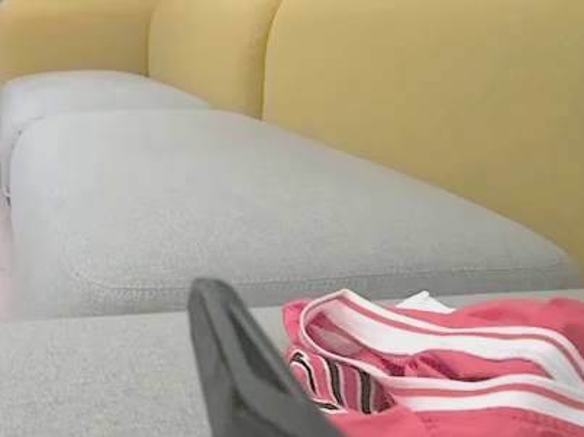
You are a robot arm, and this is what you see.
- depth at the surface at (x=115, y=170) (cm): 101.7
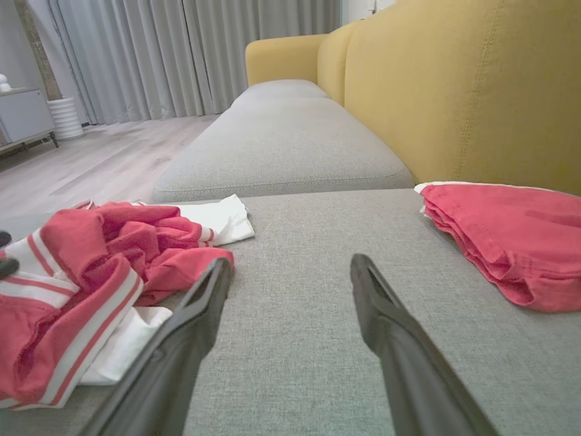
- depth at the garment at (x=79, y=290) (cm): 18.1
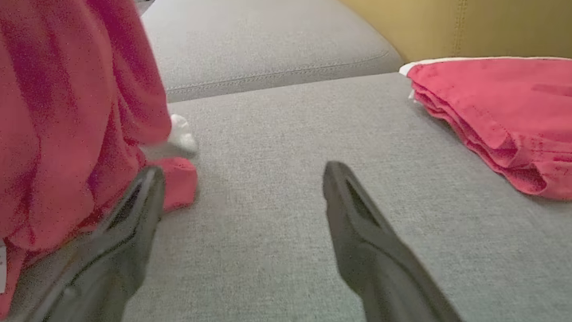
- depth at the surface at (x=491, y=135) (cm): 28.5
